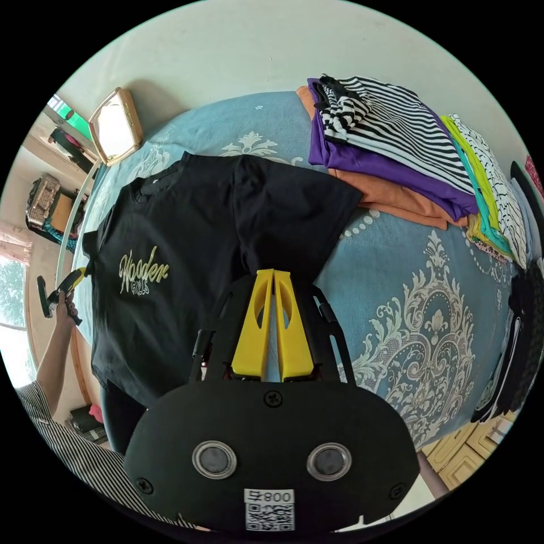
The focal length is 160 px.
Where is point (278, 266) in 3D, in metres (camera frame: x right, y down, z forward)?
(0.007, -0.016, 0.256)

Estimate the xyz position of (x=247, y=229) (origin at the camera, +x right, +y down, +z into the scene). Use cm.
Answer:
(-4.8, -8.2, 27.2)

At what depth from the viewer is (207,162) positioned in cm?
30.7

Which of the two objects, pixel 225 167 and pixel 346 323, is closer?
pixel 346 323

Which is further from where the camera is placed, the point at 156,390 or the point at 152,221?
the point at 152,221

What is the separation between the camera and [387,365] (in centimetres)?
20.7

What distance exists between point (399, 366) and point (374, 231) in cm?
24.9

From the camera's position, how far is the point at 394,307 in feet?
0.72

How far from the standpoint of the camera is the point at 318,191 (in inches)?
9.50

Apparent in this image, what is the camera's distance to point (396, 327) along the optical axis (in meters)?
0.21

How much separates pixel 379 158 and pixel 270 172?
7.96 inches

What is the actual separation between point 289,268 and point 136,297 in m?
0.37

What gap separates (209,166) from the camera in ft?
1.00

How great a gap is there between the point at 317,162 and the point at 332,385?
11.20 inches

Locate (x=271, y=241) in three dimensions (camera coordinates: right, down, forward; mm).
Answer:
(-4, -58, 264)

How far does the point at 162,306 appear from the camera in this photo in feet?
0.93

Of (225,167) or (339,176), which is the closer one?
(339,176)

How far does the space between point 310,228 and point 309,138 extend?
25.0 cm

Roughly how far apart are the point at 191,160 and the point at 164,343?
44.3 cm

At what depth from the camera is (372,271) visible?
0.772 feet

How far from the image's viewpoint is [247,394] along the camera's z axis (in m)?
0.04
